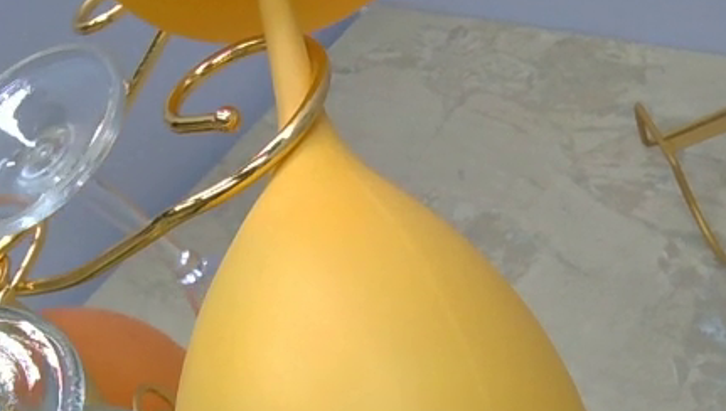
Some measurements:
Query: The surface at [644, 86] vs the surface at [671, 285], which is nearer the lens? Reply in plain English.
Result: The surface at [671, 285], it seems.
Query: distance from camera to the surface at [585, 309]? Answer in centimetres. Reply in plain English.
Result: Approximately 48.8 centimeters.
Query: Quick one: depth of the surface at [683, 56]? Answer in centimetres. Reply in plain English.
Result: I'd say 61.0 centimeters.
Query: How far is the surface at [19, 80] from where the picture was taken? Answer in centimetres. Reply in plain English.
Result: 24.5 centimeters, roughly.
